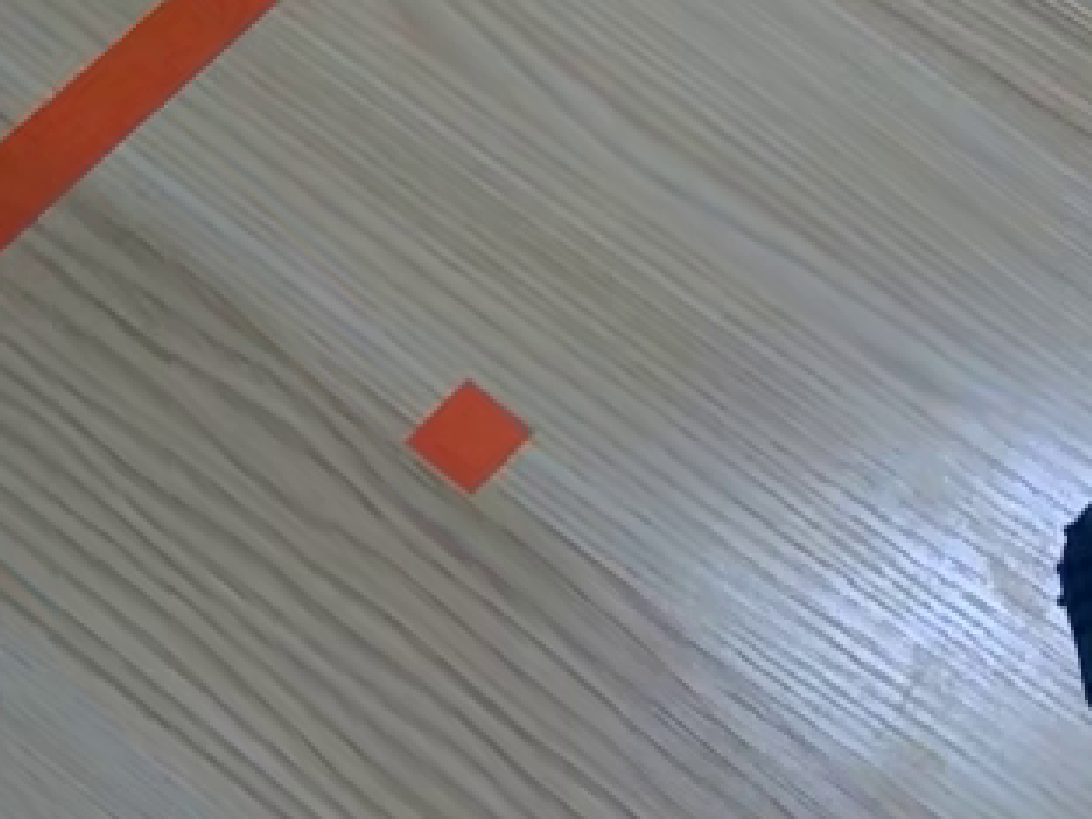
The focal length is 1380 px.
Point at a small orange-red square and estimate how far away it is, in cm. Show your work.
Pixel: (474, 432)
Endpoints: (439, 471), (499, 402)
Apparent span = √((499 - 439)² + (471 - 402)²) = 91 px
Real span ≈ 2.0 cm
Depth = focal length · real span / apparent span = 1380 · 2.0 / 91 = 30.3 cm
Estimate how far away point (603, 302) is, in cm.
31.6
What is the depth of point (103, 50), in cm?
31.9
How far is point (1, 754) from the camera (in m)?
0.266
